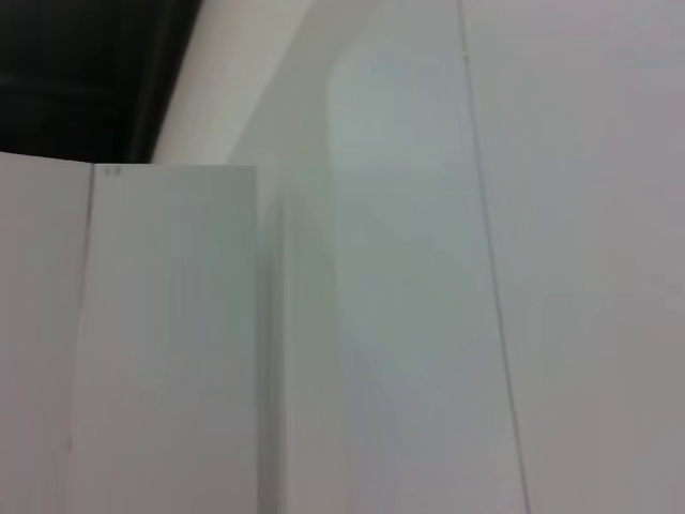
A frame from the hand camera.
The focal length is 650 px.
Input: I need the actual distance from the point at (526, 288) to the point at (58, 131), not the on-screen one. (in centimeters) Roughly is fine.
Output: About 392 centimeters
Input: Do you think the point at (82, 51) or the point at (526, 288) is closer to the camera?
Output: The point at (526, 288)
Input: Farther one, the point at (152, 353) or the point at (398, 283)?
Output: The point at (152, 353)
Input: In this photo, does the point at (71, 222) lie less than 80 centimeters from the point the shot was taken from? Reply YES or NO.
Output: NO
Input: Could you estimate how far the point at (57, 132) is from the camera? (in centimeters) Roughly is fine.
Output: About 396 centimeters
